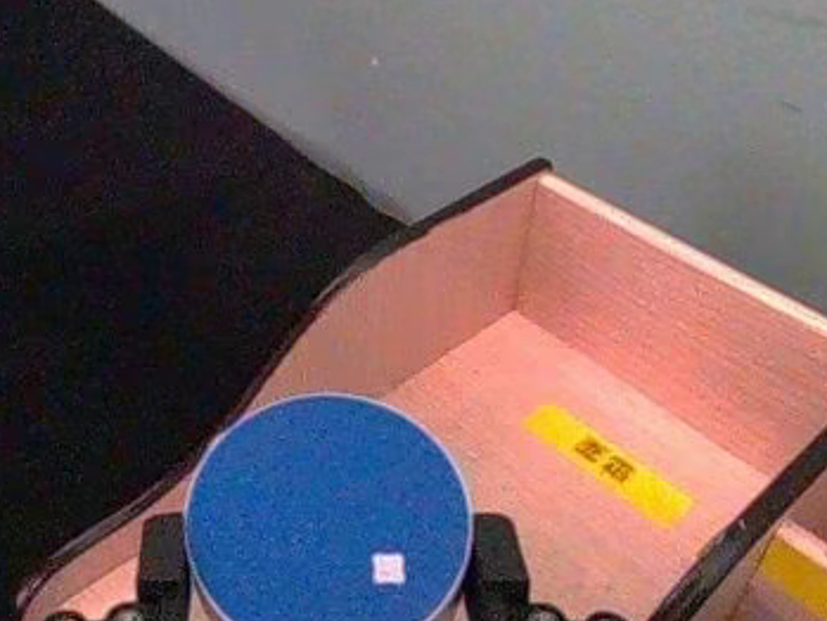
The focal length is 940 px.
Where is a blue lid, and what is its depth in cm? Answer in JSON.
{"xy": [325, 508], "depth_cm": 14.9}
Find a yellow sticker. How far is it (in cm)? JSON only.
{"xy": [636, 484], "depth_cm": 25.6}
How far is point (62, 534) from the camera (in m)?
0.35
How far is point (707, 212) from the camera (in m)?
0.34
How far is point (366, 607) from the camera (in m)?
0.14
